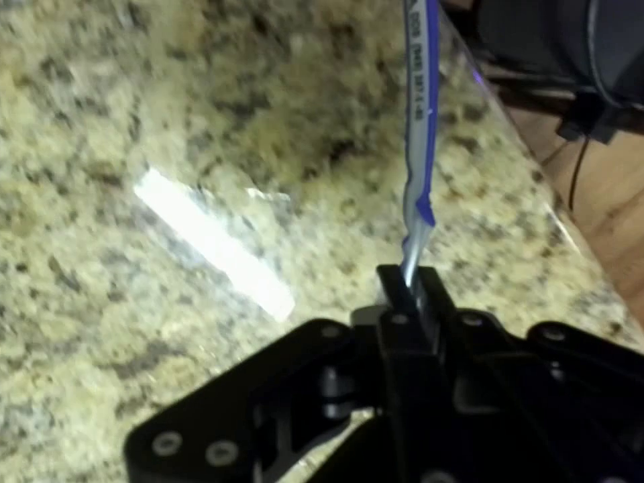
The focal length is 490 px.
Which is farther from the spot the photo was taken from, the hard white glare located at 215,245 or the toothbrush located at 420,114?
The hard white glare

